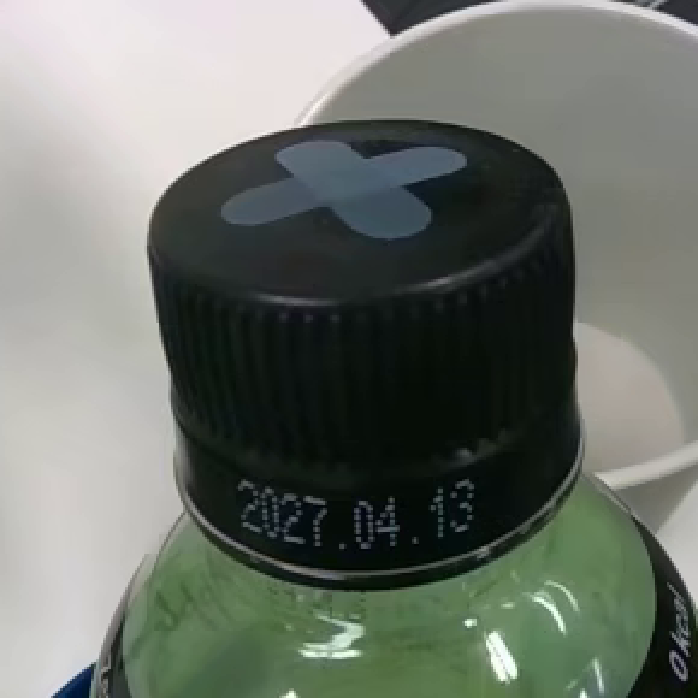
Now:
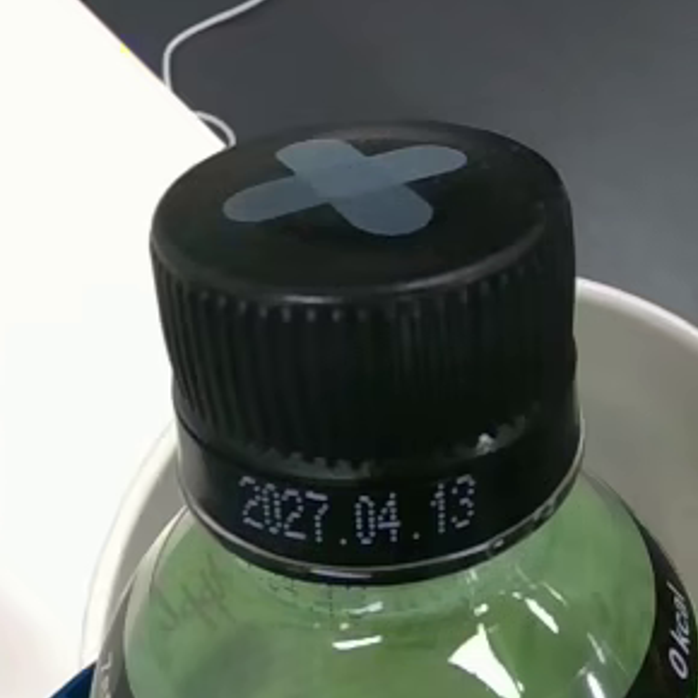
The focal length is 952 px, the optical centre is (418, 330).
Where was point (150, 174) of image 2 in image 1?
hidden
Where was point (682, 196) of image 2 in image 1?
out of view
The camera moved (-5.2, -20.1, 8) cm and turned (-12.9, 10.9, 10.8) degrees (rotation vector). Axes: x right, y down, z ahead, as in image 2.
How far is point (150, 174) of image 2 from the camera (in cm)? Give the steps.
In image 1: hidden, so can't triangulate
Estimated depth ≈ 52.3 cm
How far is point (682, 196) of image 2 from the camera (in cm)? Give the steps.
In image 1: out of view, so can't triangulate
Estimated depth ≈ 129.0 cm
